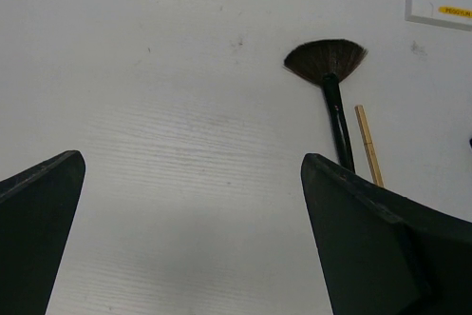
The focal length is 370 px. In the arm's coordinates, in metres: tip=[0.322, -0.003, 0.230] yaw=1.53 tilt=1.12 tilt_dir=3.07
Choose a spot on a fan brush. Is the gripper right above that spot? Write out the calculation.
Fan brush: pixel (329, 87)
Going straight down, the gripper lands at: (186, 187)
Gap right in the picture ≈ 0.140 m
Gap up in the picture ≈ 0.100 m
Picture right, in the arm's axes = (cos(yaw), sin(yaw)) = (cos(1.53), sin(1.53)) = (0.041, 0.999)
Picture up, in the arm's axes = (-sin(yaw), cos(yaw)) = (-0.999, 0.041)
Move = gap right × picture right + gap up × picture up = 0.140 × (0.041, 0.999) + 0.100 × (-0.999, 0.041) = (-0.094, 0.144) m
Target = tip + move = (0.322, -0.003) + (-0.094, 0.144) = (0.228, 0.141) m
Distance to move = √((-0.094)² + 0.144²) = 0.172 m
Lined up (within 0.02 m)? 0.172 ≥ 0.02, so no
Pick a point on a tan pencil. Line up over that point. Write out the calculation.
Tan pencil: pixel (368, 145)
Going straight down, the gripper lands at: (186, 187)
Gap right in the picture ≈ 0.180 m
Gap up in the picture ≈ 0.043 m
Picture right, in the arm's axes = (cos(yaw), sin(yaw)) = (cos(1.53), sin(1.53)) = (0.041, 0.999)
Picture up, in the arm's axes = (-sin(yaw), cos(yaw)) = (-0.999, 0.041)
Move = gap right × picture right + gap up × picture up = 0.180 × (0.041, 0.999) + 0.043 × (-0.999, 0.041) = (-0.036, 0.182) m
Target = tip + move = (0.322, -0.003) + (-0.036, 0.182) = (0.286, 0.179) m
Distance to move = √((-0.036)² + 0.182²) = 0.186 m
Lined up before moving (within 0.02 m)? 0.186 ≥ 0.02, so no
